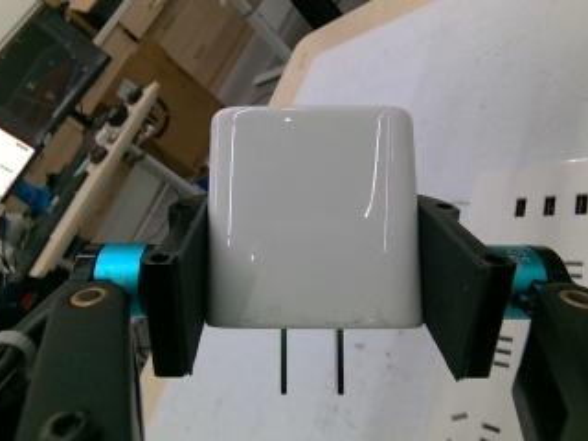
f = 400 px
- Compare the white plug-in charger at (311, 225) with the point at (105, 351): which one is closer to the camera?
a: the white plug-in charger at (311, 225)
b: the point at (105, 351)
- b
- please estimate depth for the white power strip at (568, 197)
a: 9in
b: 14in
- a
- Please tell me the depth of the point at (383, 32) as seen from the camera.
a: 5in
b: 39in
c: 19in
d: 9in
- c
